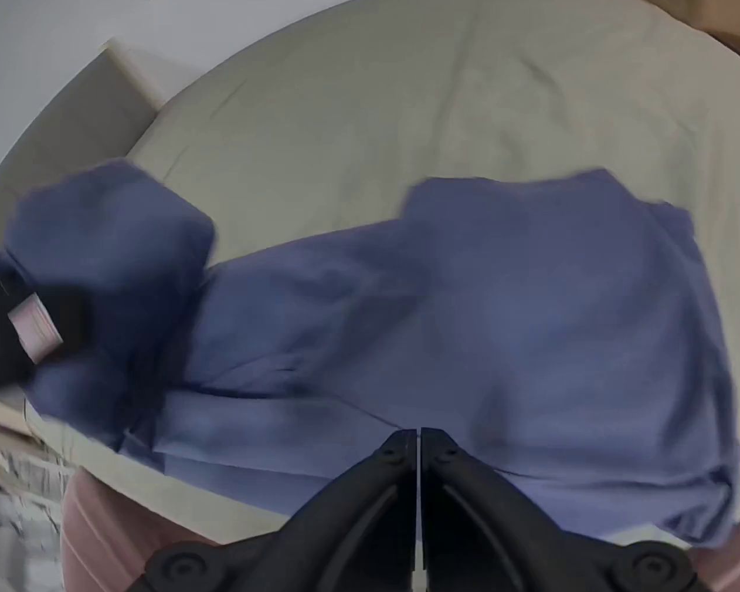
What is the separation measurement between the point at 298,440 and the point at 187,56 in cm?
133.2

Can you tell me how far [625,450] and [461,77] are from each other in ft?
1.186

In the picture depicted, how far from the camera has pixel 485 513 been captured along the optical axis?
0.059m

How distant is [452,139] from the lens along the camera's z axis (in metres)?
0.254

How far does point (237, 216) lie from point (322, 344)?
0.694 feet

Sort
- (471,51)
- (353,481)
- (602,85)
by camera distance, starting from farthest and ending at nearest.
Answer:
(471,51), (602,85), (353,481)

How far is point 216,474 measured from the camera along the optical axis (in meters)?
0.196

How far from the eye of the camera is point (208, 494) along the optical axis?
0.200 metres

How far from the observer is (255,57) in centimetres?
69.2

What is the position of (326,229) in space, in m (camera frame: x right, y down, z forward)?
(-0.035, -0.052, 0.260)

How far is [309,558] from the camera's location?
0.047 m

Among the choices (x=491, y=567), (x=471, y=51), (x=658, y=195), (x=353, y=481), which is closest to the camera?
(x=491, y=567)

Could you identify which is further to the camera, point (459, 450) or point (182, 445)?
point (182, 445)

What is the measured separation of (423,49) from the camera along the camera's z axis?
1.195 feet

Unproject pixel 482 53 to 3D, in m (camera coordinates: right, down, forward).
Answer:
(0.125, -0.292, 0.313)

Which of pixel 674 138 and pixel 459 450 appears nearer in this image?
pixel 459 450

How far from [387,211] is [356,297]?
9.2 centimetres

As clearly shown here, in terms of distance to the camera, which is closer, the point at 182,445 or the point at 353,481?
the point at 353,481

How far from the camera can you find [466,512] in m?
0.062

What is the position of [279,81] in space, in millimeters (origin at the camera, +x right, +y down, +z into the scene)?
(-168, -368, 493)

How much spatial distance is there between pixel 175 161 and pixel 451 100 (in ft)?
1.640

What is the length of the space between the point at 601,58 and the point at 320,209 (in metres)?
0.347

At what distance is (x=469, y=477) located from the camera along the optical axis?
71mm
